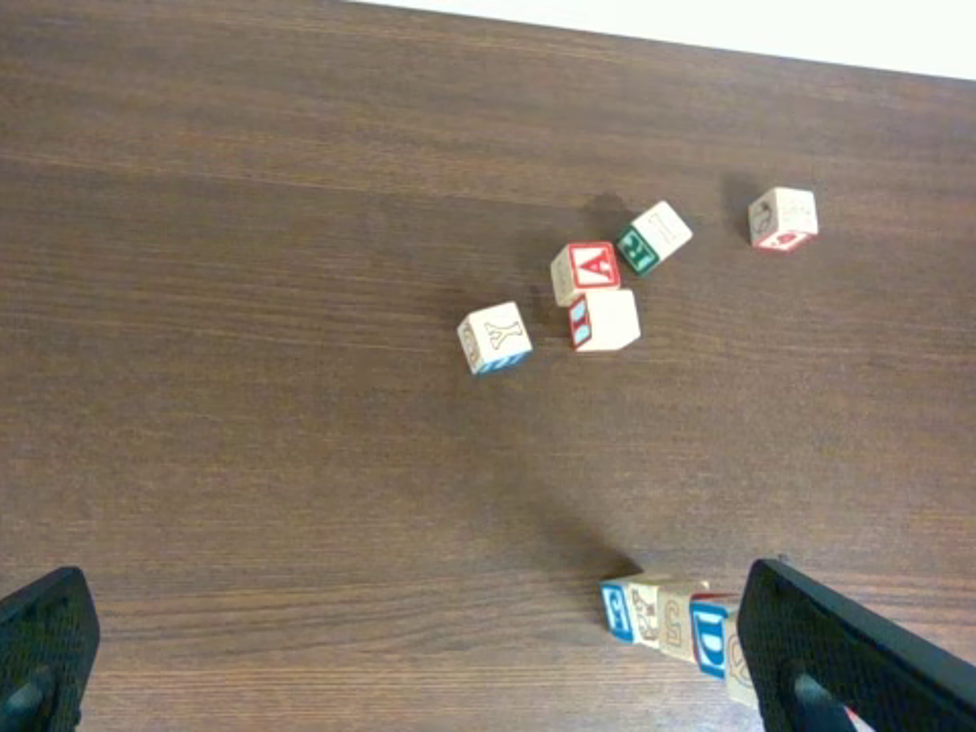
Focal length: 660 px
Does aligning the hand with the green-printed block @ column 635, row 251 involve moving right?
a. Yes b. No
a. Yes
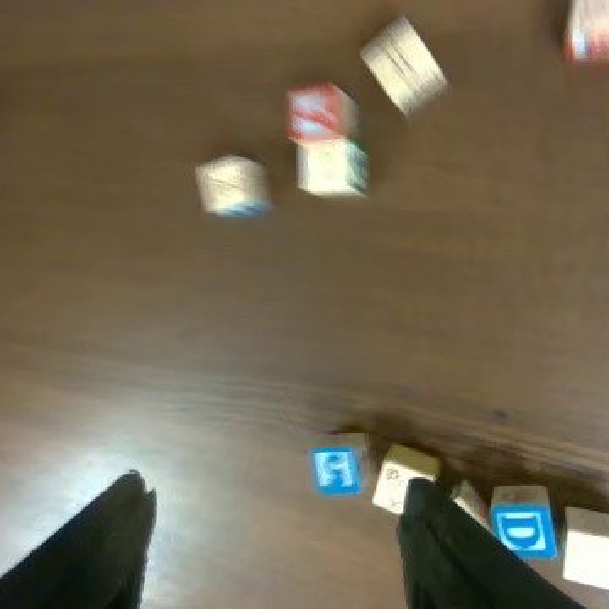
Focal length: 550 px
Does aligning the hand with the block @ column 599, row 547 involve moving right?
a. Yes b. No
a. Yes
